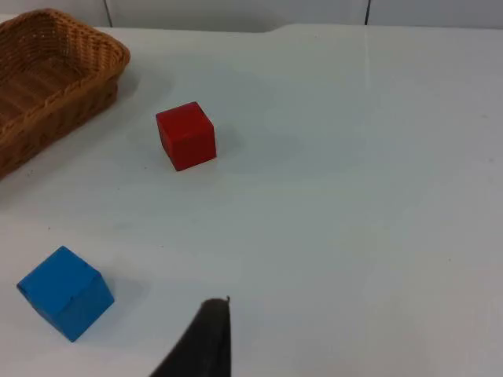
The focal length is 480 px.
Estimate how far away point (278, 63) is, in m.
0.665
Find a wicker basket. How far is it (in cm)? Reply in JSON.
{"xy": [61, 67], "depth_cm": 65.2}
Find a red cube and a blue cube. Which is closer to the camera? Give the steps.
Red cube: at (185, 129), depth ≈ 50.9 cm
Blue cube: at (65, 290), depth ≈ 38.5 cm
Compare the depths: 38.5 < 50.9
Answer: blue cube
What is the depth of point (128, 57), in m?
0.575
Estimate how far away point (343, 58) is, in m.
0.669
